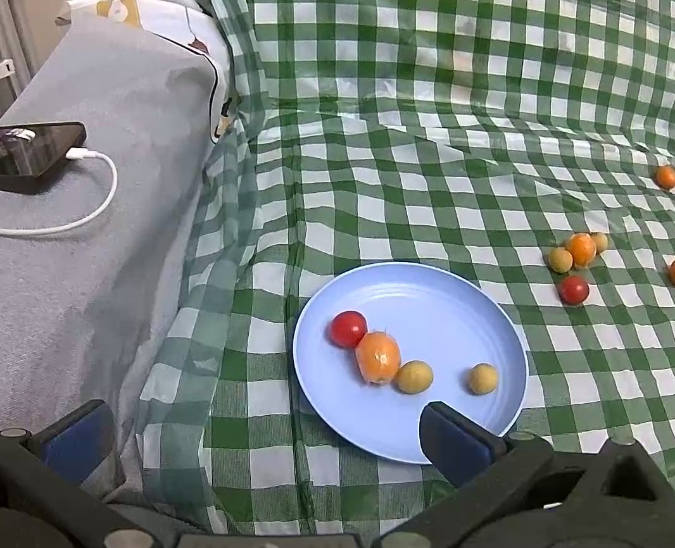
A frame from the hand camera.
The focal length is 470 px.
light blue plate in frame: yes
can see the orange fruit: yes
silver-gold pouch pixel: no silver-gold pouch in this image
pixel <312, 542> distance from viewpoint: 5.9 cm
